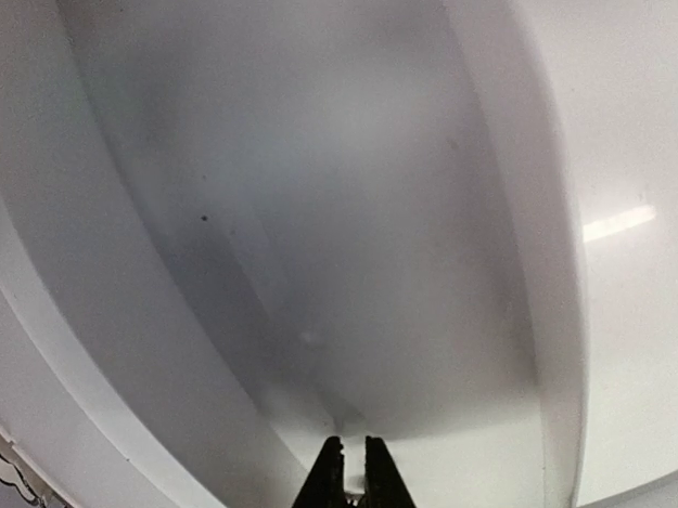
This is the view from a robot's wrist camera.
Q: the spot at pixel <571, 453> or the spot at pixel <446, 177> nearer to camera
A: spot at pixel <446, 177>
Q: How far is the spot at pixel <538, 307> from where the picture was taken (cm)? Digits only.
A: 7.1
Q: Where along the depth axis is the spot at pixel <354, 355>, counting from the camera (cm)? Digits only.
A: 8.5
Q: How far is it from the spot at pixel <345, 380> over to the spot at pixel <318, 185> (cm)? Digits only.
A: 4.9
Q: Guess how far the spot at pixel <318, 185> is from the lens. I need it in cm. Digits only.
A: 6.9
Q: Estimate the camera's range to the spot at pixel <345, 380>. I need it in cm. Digits only.
A: 8.8
Q: the depth at the spot at pixel <526, 420> (cm)? Digits only.
A: 8.5
